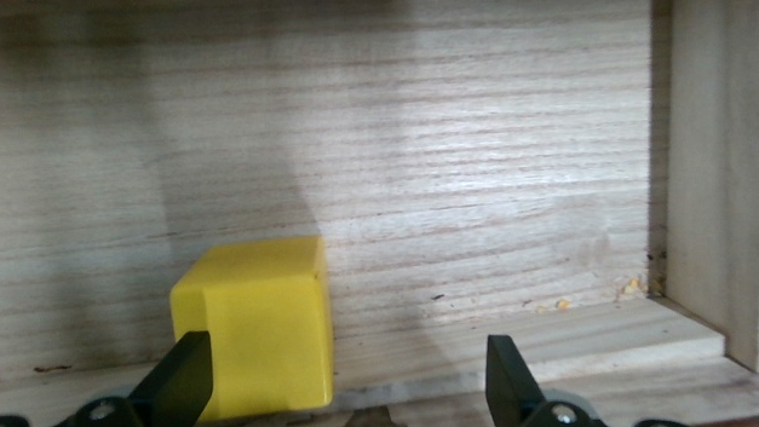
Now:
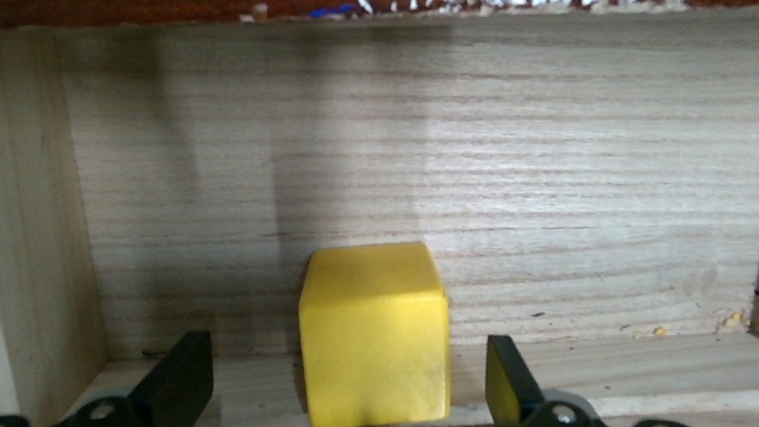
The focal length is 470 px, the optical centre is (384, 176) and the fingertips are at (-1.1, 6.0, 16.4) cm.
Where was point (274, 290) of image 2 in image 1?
[166, 292]
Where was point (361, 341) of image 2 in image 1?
[234, 328]
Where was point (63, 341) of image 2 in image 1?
out of view
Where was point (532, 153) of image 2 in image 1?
[410, 135]
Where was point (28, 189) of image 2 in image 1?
out of view
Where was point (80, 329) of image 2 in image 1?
out of view
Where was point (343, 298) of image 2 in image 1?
[214, 285]
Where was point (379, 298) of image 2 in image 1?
[250, 283]
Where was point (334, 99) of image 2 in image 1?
[209, 96]
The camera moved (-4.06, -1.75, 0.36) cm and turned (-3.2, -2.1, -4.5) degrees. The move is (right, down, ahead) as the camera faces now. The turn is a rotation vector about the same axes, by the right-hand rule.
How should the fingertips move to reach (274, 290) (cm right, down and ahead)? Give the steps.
Same point in image 1: (166, 292)
Lens distortion: small
With the camera's turn undone = (166, 292) rotated by (3.2, 2.1, 4.5) degrees = (182, 247)
Disparity in x = 182 - 274 = -92 px
Pixels from centre = 182 - 384 = -202 px
Depth = (focal length * move right - pixels from centre * move ahead) / disparity = (470 * (-4.06) - (-202) * 0.36) / (-92) = (-1908.2 - (-72.72)) / (-92) = -1835.48 / (-92) = 20.0 cm
Right of the camera = (x - centre x) * depth / focal length = (274 - 384) * 20.0 / 470 = -4.7 cm
Down from the camera = (y - centre y) * depth / focal length = (290 - 176) * 20.0 / 470 = 4.9 cm
From the fingertips = (right, down, depth) - fingertips = (-4.7, 4.9, 20.0) - (-1.1, 6.0, 16.4) = (-3.6, -1.1, 3.6) cm
If I closed now, would that point be between the fingertips? no
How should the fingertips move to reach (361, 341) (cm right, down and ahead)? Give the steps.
Same point in image 1: (234, 328)
Lens distortion: small
With the camera's turn undone = (234, 328) rotated by (3.2, 2.1, 4.5) degrees = (245, 287)
Disparity in x = 245 - 361 = -116 px
Pixels from centre = 245 - 384 = -139 px
Depth = (focal length * move right - pixels from centre * move ahead) / disparity = (470 * (-4.06) - (-139) * 0.36) / (-116) = (-1908.2 - (-50.04)) / (-116) = -1858.16 / (-116) = 16.0 cm
Right of the camera = (x - centre x) * depth / focal length = (361 - 384) * 16.0 / 470 = -0.8 cm
Down from the camera = (y - centre y) * depth / focal length = (341 - 176) * 16.0 / 470 = 5.6 cm
From the fingertips = (right, down, depth) - fingertips = (-0.8, 5.6, 16.0) - (-1.1, 6.0, 16.4) = (0.3, -0.4, -0.4) cm
If I closed now, would that point be between the fingertips? yes
